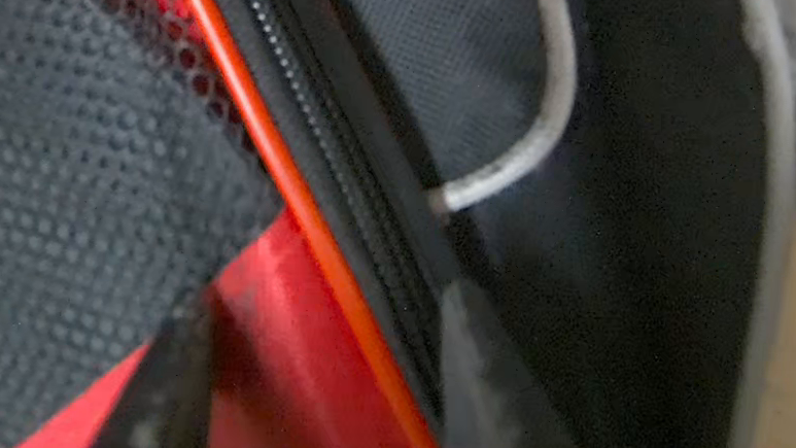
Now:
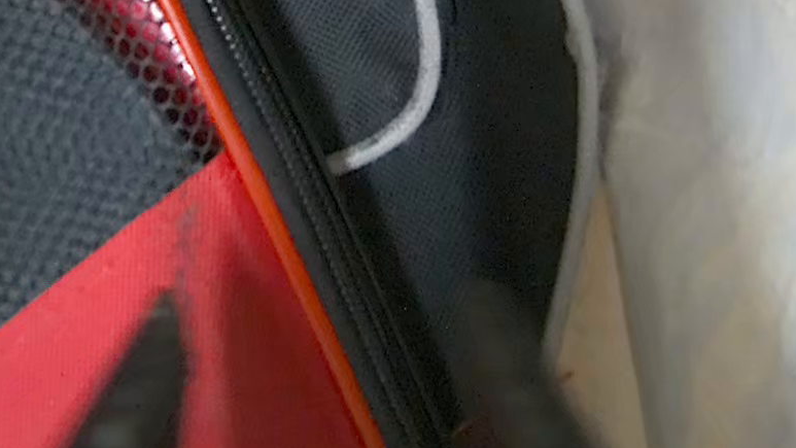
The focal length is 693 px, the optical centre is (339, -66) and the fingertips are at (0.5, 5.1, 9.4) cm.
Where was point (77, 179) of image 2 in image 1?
[148, 222]
